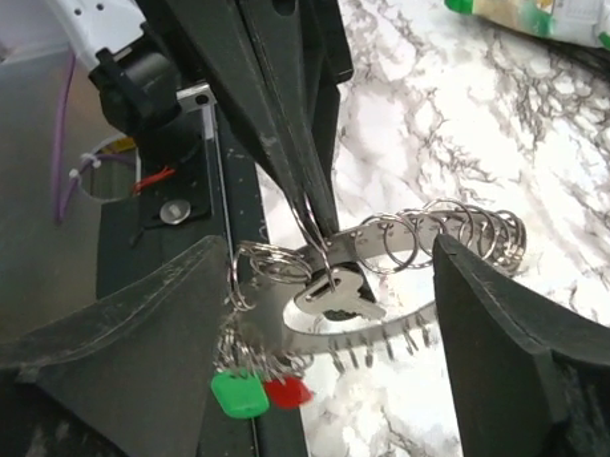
Operator: side-to-side offset of the silver key at pixel 320,298 from fingertips
In m, please.
Robot: Left by 0.004 m
